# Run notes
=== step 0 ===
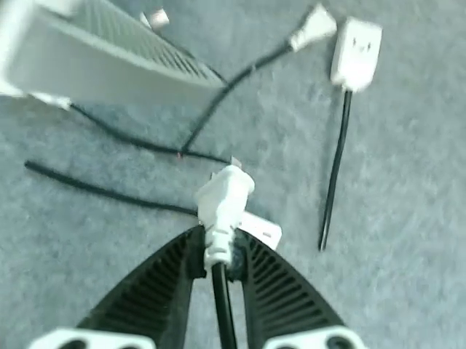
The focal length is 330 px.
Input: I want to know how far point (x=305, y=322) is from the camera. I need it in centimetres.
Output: 8.2 centimeters
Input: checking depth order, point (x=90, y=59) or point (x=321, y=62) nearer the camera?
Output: Point (x=90, y=59)
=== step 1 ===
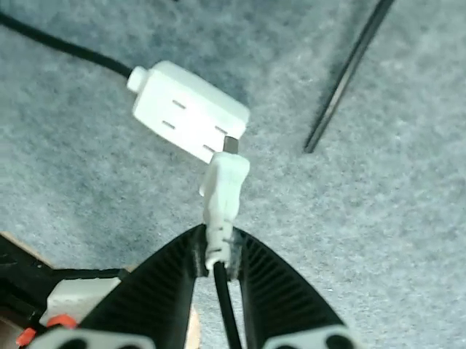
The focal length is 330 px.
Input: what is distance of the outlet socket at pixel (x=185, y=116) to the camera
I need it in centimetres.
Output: 14.8 centimeters
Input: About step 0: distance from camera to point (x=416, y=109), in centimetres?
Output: 26.8 centimeters
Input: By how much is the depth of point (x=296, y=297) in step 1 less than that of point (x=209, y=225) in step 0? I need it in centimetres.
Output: 3.3 centimeters
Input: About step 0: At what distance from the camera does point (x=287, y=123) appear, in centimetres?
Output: 25.7 centimeters
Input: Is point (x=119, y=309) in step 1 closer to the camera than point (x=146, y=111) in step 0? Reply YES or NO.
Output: YES
